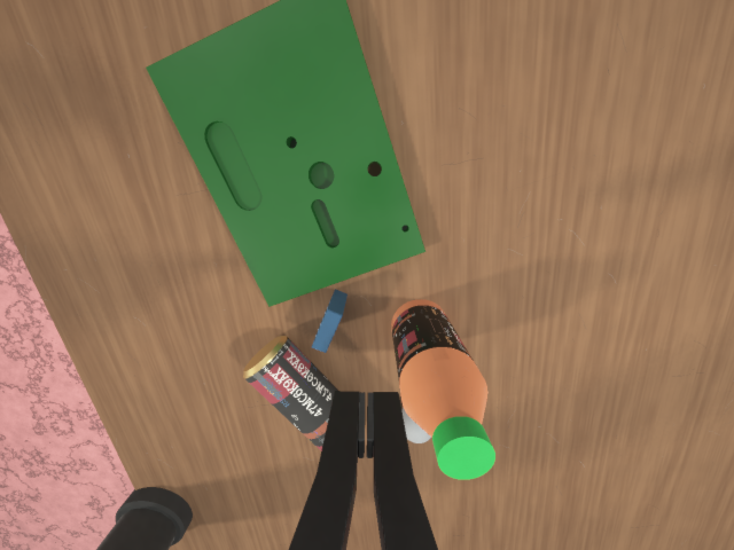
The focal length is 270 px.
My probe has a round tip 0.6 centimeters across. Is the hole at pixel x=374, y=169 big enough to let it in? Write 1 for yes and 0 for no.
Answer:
1
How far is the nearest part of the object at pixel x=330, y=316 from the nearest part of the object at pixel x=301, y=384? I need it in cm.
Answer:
Approximately 2.9 centimeters.
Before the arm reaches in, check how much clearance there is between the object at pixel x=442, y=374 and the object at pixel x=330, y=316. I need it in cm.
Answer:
Approximately 5.2 centimeters.
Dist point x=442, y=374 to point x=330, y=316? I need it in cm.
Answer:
Approximately 10.0 centimeters.
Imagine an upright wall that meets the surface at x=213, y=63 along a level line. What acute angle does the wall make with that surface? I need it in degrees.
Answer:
Approximately 90°.
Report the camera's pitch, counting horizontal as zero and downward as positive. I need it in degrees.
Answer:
Approximately 73°.
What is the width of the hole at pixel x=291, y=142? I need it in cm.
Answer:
Approximately 0.9 centimeters.
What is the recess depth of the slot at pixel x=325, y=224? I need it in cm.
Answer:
Approximately 0.9 centimeters.
